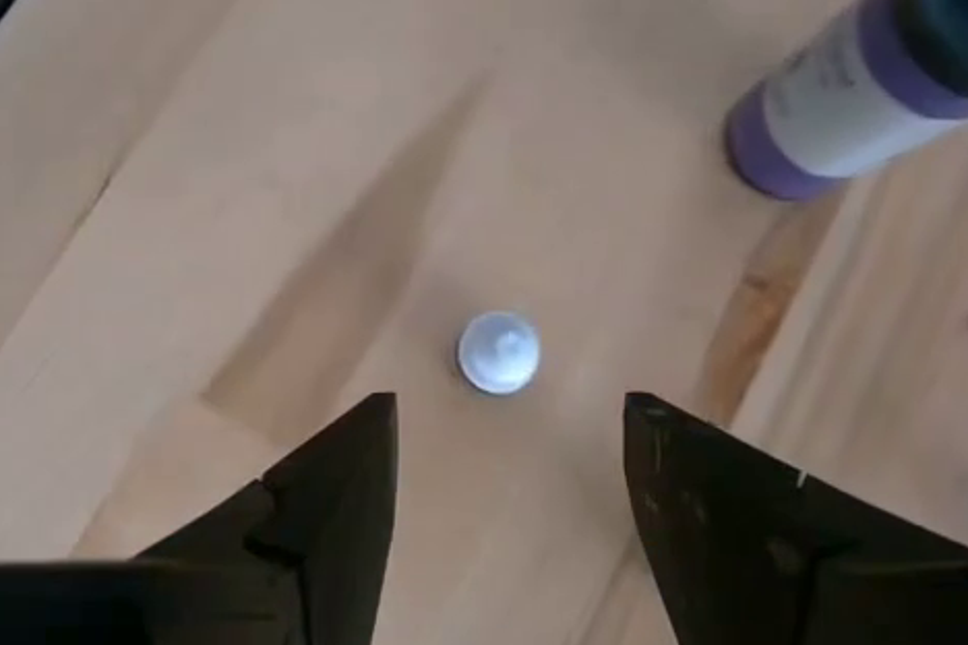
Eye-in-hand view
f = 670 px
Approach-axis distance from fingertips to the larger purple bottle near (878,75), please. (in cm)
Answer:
4.2
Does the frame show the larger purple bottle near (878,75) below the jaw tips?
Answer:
no
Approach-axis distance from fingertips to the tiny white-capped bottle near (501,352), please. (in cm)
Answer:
3.2
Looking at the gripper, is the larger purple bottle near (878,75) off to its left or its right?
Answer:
right
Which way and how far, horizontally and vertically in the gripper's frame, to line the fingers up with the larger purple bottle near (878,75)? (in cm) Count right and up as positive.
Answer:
7.2, 5.2
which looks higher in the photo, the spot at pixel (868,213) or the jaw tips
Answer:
the spot at pixel (868,213)
